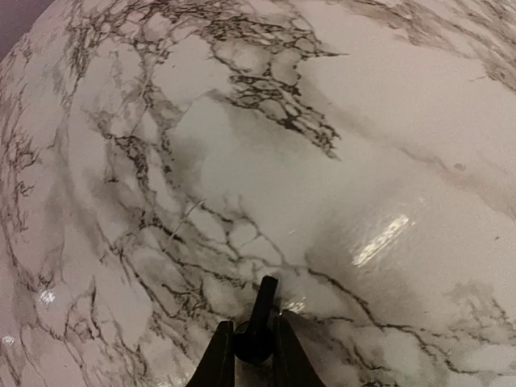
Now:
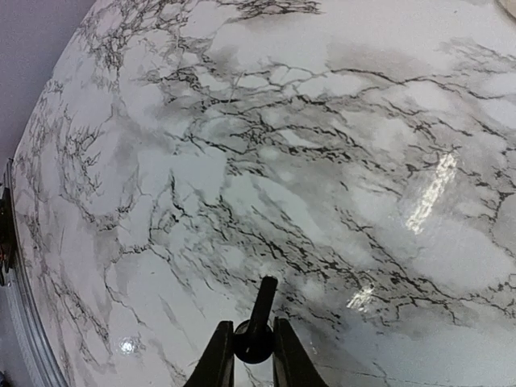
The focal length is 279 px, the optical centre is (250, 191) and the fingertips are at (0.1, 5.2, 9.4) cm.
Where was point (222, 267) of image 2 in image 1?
out of view
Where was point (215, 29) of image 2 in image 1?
[192, 97]
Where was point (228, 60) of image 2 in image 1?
[189, 167]
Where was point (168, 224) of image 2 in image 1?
[83, 334]
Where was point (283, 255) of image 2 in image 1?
out of view
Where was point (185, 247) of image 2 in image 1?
[98, 367]
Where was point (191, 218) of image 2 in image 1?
[106, 345]
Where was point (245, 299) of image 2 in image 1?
out of view
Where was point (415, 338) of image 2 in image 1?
out of view
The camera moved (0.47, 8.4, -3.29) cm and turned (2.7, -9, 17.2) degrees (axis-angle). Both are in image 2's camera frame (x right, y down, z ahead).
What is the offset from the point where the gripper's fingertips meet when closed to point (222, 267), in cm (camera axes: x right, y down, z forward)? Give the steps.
Match in image 1: out of view, so can't triangulate
Depth by eye ≈ 13.3 cm
Right of the camera = (x − centre x) × depth / focal length = (222 − 250) × 13.3 / 279 = -1.3 cm
Down from the camera = (y − centre y) × depth / focal length = (267 − 191) × 13.3 / 279 = 3.6 cm
From the fingertips = (right, down, depth) − fingertips = (-1.3, 3.6, 13.3) − (0.1, 5.2, 9.4) = (-1.4, -1.6, 3.9) cm
Between the fingers? no
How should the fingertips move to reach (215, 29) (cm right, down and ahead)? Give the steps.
Match in image 1: (192, 97)
Lens distortion: too large to triangulate
Depth by eye ≈ 18.0 cm
Right of the camera ≈ -2.6 cm
Down from the camera ≈ -11.9 cm
From the fingertips = (right, down, depth) − fingertips = (-2.6, -11.9, 18.0) − (0.1, 5.2, 9.4) = (-2.7, -17.1, 8.6) cm
Between the fingers? no
